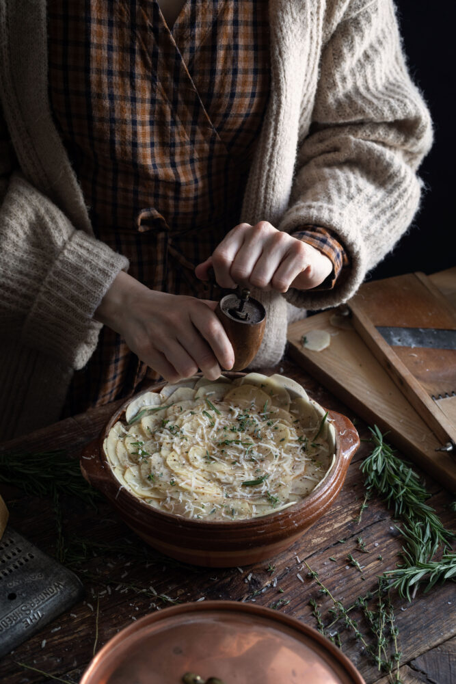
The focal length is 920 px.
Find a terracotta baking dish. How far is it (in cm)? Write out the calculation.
Pixel: (218, 533)
Endpoints: (115, 508), (331, 504)
Size in the image = √((331 - 115)² + (508 - 504)²) = 216 px
Physical size ≈ 23.2 cm
Depth = focal length × physical size / size in the image = 920 × 23.2 / 216 = 98.8 cm
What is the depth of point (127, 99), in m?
1.165
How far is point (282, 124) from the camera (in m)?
1.244
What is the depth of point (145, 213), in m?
1.253
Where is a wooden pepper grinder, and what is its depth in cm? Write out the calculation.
Pixel: (242, 325)
Endpoints: (238, 287), (247, 365)
Size in the image = √((247 - 238)² + (365 - 287)²) = 79 px
Physical size ≈ 9.2 cm
Depth = focal length × physical size / size in the image = 920 × 9.2 / 79 = 107.1 cm
